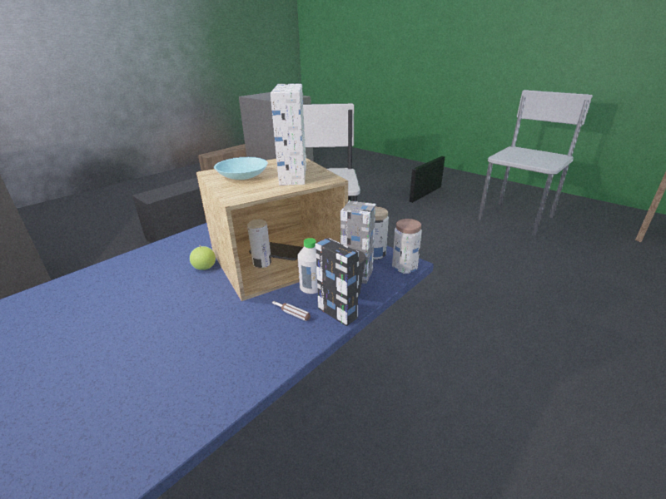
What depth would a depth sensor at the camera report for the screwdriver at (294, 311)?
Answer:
878 millimetres from the camera.
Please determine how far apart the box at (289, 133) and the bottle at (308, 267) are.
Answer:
About 326 millimetres, straight-line.
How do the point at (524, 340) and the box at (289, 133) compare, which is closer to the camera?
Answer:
Closer: the box at (289, 133)
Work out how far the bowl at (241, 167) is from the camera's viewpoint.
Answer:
1033 millimetres.
